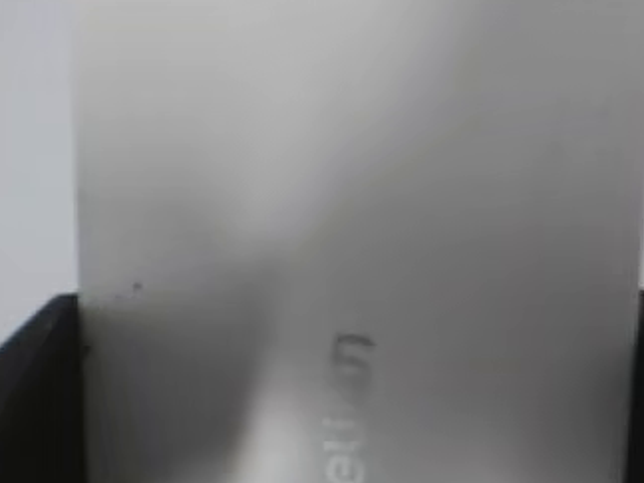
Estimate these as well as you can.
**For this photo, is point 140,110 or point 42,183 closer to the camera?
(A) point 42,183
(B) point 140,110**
(B) point 140,110

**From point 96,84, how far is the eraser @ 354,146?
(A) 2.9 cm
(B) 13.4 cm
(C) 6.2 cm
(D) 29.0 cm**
(A) 2.9 cm

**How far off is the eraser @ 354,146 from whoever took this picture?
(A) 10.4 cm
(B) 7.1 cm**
(A) 10.4 cm

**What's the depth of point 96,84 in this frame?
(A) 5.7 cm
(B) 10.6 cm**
(B) 10.6 cm

